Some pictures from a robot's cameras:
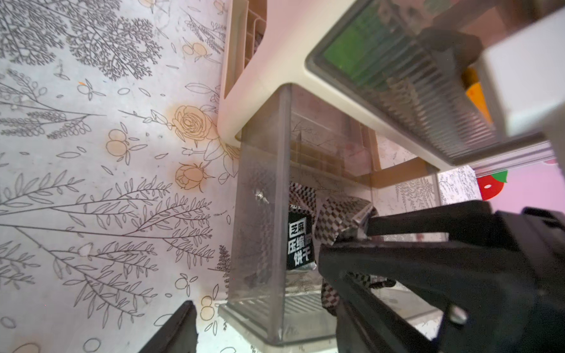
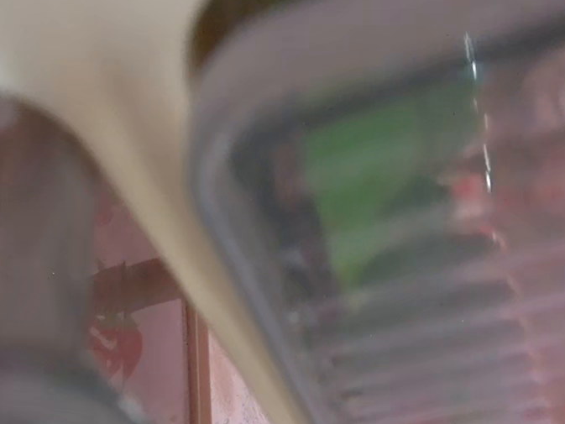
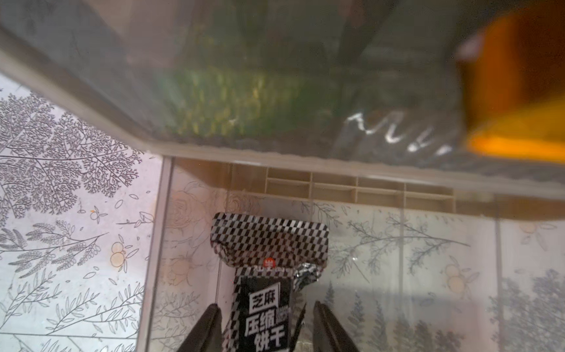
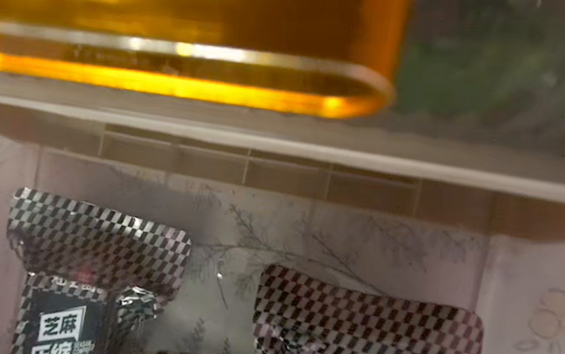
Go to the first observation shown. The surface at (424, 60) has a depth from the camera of 95 millimeters.
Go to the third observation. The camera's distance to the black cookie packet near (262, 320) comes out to 103 millimeters.
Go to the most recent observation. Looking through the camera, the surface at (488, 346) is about 168 millimeters away.
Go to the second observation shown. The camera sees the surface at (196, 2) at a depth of 43 millimeters.
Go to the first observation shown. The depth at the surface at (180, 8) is 180 millimeters.
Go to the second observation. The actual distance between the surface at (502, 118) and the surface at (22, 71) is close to 36 millimeters.
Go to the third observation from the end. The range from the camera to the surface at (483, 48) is 44 millimeters.
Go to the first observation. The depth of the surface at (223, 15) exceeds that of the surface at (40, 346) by 125 millimeters.
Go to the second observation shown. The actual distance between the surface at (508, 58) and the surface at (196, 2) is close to 22 millimeters.
